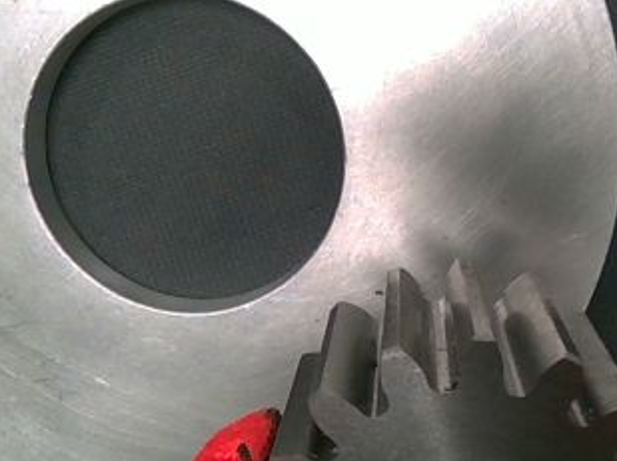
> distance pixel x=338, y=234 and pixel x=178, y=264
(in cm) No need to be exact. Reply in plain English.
The distance is about 3 centimetres.
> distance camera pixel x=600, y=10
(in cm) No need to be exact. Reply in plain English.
Pixel x=600, y=10 sits about 11 centimetres away.
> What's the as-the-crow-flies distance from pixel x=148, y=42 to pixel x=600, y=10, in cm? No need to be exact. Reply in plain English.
That's roughly 7 centimetres.
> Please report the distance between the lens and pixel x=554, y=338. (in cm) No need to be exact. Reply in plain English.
Pixel x=554, y=338 sits about 7 centimetres away.
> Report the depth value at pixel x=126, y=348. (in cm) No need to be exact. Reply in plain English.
Roughly 13 centimetres.
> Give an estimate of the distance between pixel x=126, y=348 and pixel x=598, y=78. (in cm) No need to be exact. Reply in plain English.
~9 centimetres
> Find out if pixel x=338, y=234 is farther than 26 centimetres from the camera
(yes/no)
No.
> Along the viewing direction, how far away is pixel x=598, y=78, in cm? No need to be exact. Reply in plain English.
Depth: 11 centimetres.
